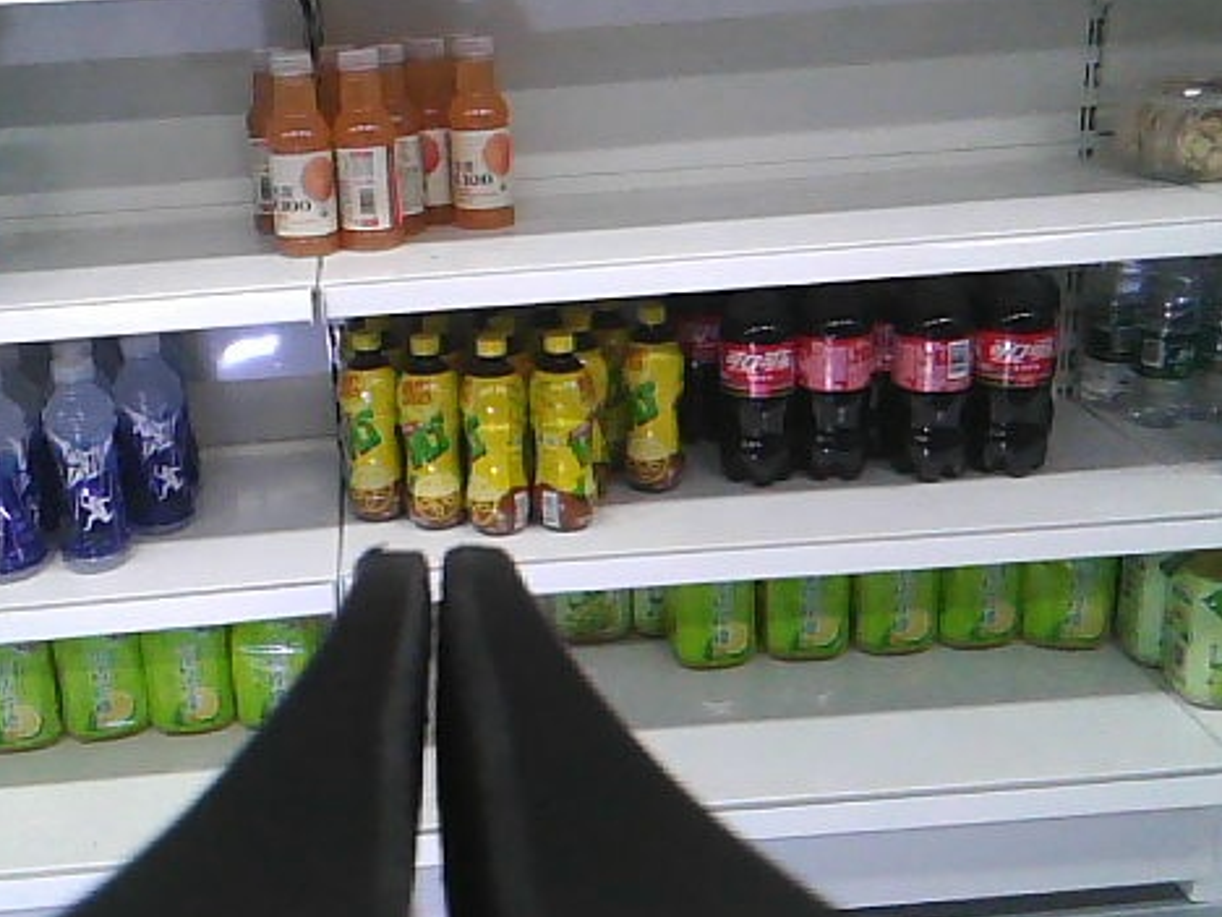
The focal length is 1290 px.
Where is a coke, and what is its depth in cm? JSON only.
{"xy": [758, 327], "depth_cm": 117.0}
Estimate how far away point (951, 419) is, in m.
1.21
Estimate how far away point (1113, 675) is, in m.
1.44
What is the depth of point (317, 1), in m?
1.44
